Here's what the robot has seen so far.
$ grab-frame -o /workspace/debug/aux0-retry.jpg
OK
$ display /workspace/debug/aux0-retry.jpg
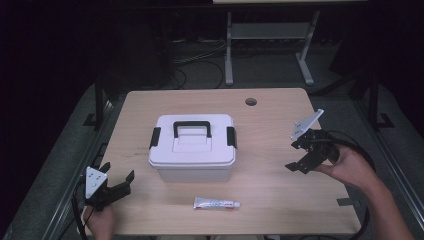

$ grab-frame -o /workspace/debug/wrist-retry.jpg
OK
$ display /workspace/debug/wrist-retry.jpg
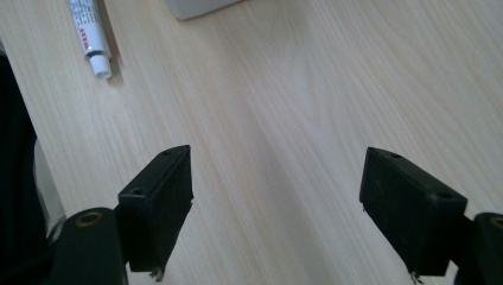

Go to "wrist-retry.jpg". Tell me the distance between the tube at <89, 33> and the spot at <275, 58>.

Roughly 17.0 cm.

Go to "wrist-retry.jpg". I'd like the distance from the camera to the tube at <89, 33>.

Roughly 22.5 cm.

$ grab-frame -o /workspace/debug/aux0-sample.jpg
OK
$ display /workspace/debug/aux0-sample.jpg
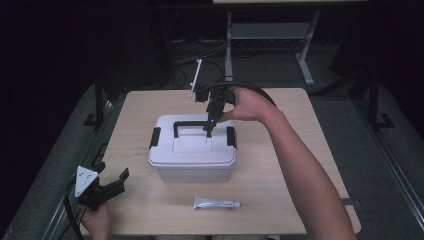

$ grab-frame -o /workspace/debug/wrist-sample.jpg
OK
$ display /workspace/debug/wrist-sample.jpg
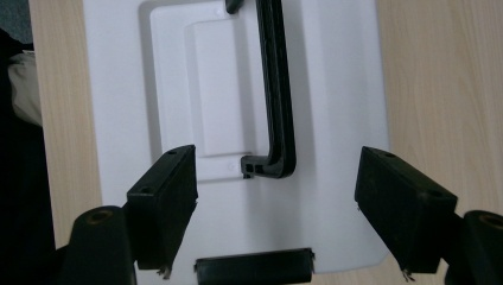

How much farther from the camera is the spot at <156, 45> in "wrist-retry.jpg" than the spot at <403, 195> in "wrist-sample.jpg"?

17.2 cm.

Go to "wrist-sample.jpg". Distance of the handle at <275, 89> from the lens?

Roughly 9.6 cm.

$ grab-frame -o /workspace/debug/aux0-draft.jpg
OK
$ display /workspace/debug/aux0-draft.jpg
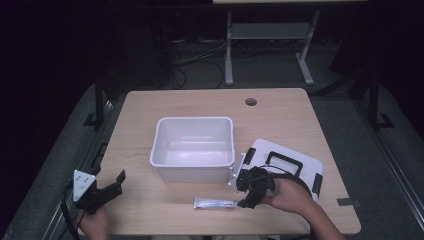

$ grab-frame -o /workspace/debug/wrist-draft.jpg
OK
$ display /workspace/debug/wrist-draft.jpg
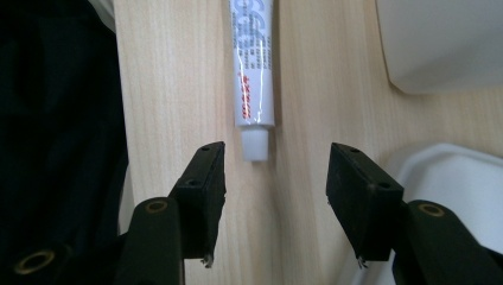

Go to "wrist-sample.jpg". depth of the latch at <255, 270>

Roughly 15.2 cm.

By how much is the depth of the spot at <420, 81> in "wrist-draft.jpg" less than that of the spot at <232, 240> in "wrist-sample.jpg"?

2.9 cm.

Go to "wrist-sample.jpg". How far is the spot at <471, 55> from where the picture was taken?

Roughly 29.7 cm.

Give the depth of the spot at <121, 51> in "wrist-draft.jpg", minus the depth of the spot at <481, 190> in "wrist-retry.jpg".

-9.2 cm.

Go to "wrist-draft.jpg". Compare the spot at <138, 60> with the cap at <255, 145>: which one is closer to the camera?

The cap at <255, 145>.

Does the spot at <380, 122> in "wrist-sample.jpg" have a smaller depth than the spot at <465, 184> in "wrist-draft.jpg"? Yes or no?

No.

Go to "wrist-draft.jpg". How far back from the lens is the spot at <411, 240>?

Roughly 6.0 cm.

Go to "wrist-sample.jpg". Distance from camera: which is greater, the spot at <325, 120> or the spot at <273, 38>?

The spot at <325, 120>.

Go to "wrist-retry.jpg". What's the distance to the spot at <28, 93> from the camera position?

Roughly 23.3 cm.

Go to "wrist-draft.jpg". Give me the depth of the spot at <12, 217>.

Roughly 20.3 cm.

